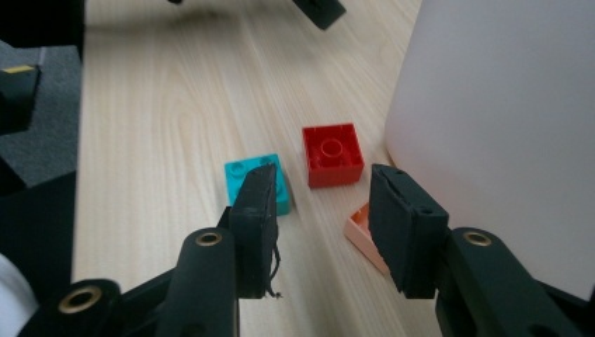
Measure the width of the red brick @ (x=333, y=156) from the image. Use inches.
1.2 inches
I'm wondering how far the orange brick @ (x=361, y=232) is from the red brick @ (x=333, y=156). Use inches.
1.9 inches
